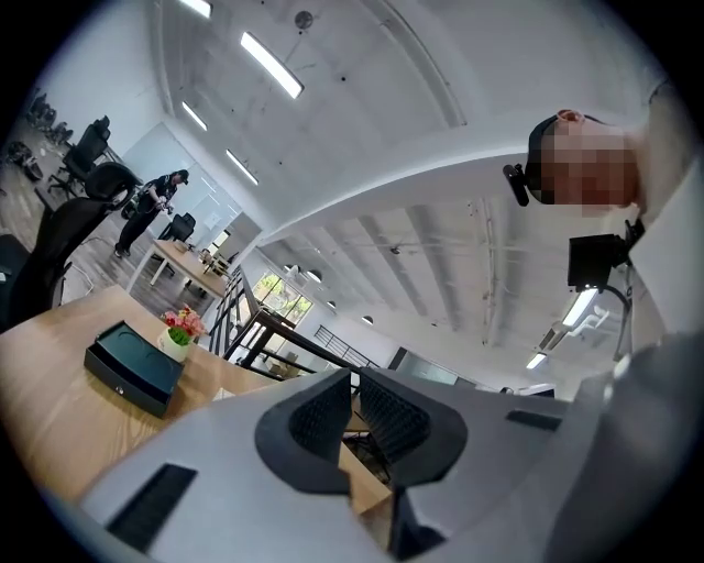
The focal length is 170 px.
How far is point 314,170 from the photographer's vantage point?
127.86 inches

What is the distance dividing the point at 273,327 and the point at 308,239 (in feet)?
16.656

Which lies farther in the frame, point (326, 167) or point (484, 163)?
point (326, 167)

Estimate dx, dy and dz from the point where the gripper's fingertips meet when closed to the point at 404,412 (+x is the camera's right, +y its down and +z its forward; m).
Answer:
(0.015, 0.006, -0.047)

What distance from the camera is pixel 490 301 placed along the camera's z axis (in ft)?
9.525

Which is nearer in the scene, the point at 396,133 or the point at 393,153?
the point at 396,133

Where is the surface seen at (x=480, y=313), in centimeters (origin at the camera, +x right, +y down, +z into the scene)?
(325.2, 78.0, 367.7)

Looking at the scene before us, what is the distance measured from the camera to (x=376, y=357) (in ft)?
21.326

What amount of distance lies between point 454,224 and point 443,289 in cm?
196.1

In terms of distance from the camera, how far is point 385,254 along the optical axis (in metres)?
4.207

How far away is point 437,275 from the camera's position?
3.613m

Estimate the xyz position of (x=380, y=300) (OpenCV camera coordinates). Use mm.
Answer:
(1033, 682, 6611)

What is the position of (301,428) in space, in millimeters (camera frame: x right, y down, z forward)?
(-23, 65, 59)

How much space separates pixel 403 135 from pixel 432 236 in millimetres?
1809

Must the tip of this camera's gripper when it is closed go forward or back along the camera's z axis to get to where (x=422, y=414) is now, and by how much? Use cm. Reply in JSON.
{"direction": "back", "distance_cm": 5.6}

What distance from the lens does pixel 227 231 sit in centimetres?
406.5

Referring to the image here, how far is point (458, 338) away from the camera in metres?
5.168

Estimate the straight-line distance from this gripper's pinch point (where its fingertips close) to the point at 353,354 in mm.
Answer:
7228

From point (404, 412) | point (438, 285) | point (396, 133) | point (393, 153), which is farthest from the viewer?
point (438, 285)

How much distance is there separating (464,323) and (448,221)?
3574mm

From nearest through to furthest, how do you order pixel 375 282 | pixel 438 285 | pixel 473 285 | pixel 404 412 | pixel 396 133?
pixel 404 412, pixel 396 133, pixel 473 285, pixel 438 285, pixel 375 282

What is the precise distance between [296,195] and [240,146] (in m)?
2.201

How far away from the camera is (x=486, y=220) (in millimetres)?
1777

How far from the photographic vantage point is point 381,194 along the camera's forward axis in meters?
1.119

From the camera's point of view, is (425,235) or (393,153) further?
(425,235)

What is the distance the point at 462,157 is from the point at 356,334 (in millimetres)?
7051

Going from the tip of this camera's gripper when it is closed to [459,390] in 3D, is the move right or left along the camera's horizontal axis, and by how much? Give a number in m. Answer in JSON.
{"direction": "right", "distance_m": 0.042}
